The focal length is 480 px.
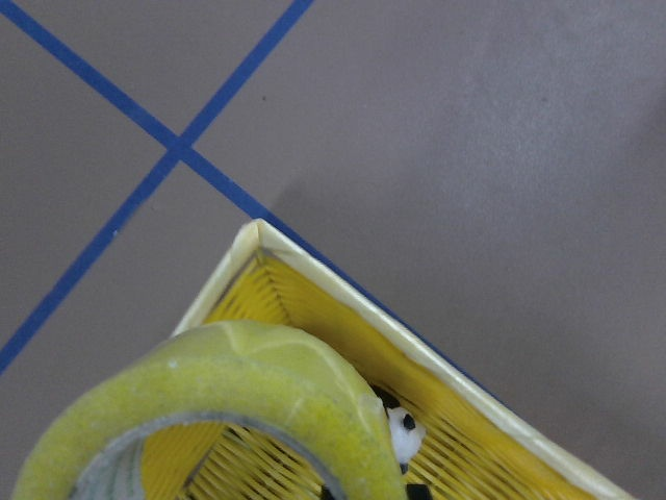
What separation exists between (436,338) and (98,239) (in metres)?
0.243

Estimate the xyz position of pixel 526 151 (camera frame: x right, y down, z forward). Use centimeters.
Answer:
(13.8, -6.9, 34.4)

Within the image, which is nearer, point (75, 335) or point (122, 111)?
point (75, 335)

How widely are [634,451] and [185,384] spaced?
32.8 cm

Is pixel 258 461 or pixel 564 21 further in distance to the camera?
pixel 564 21

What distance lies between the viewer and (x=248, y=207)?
0.338 meters

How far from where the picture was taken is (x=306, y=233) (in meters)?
0.335

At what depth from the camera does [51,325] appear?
0.325m

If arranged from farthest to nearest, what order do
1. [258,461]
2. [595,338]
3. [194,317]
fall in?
[595,338], [258,461], [194,317]

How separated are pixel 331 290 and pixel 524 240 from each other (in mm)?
178

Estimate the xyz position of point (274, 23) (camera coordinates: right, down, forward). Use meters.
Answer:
(-0.044, -0.169, 0.361)

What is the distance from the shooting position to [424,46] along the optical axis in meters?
0.358

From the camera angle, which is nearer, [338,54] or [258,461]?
[258,461]

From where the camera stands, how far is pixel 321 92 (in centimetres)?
35.2

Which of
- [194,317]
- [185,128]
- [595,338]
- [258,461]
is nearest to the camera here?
[194,317]

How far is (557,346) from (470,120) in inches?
6.63

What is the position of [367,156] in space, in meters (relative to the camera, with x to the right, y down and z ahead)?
(0.025, -0.066, 0.344)

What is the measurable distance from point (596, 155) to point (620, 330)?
0.124 metres

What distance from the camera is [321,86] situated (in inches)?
13.89

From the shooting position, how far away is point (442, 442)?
0.892 ft

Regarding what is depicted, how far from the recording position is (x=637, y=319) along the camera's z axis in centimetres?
32.5

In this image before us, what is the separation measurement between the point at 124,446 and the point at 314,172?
262 mm

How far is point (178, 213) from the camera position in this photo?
0.337 meters
